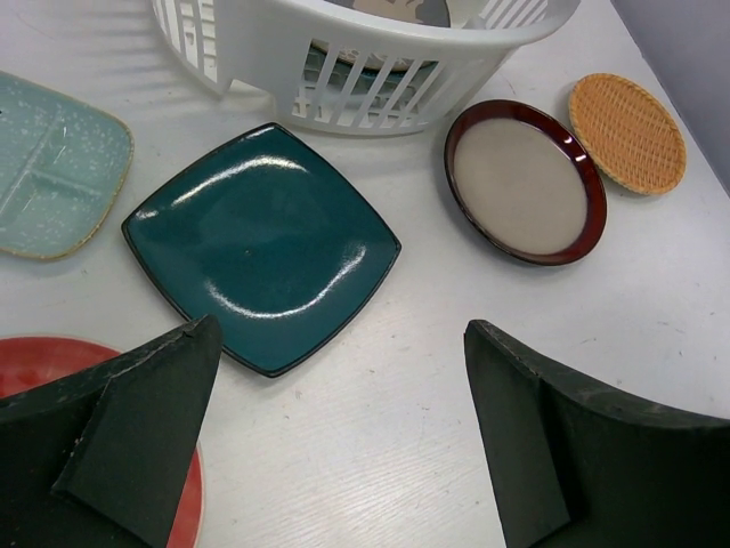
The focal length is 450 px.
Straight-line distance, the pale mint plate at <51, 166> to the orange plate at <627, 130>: 25.2 inches.
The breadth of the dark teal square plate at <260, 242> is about 7.3 inches.
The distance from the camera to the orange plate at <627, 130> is 22.5 inches.
